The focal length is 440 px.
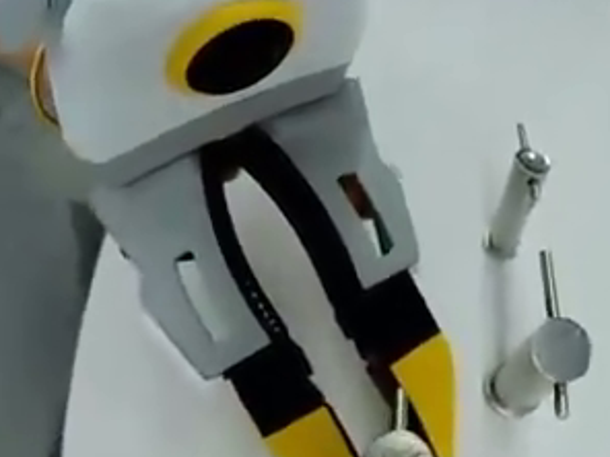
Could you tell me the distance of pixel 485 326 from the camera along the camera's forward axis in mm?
173

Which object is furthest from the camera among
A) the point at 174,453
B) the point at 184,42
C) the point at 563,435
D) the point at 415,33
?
the point at 415,33

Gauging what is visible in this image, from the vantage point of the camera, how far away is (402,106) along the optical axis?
0.25m

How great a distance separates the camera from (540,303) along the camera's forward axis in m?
0.17

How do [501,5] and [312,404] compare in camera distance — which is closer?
[312,404]

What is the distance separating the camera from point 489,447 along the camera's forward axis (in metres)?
0.15

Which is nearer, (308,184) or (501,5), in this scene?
(308,184)

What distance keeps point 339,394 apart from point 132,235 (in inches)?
4.25

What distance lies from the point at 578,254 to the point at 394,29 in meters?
0.21

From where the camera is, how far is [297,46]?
0.298 ft

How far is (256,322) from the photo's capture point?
0.12 meters

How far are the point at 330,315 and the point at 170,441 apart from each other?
0.10m

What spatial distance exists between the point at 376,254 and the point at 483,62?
8.09 inches

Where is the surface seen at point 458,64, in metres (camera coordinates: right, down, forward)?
(0.095, -0.113, 0.264)

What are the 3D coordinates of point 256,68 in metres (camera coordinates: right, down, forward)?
(-0.011, -0.034, 0.089)

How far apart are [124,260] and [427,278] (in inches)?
6.44

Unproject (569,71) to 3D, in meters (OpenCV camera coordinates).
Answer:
(0.173, -0.119, 0.249)

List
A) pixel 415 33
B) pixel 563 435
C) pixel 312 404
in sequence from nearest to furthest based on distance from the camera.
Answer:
pixel 312 404 → pixel 563 435 → pixel 415 33

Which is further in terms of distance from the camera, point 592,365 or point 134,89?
point 592,365

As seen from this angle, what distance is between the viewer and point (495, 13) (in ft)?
0.96

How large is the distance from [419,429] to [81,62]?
5.17 inches

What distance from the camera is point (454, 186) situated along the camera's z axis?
21.4 centimetres

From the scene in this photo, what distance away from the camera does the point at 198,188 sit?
0.12m
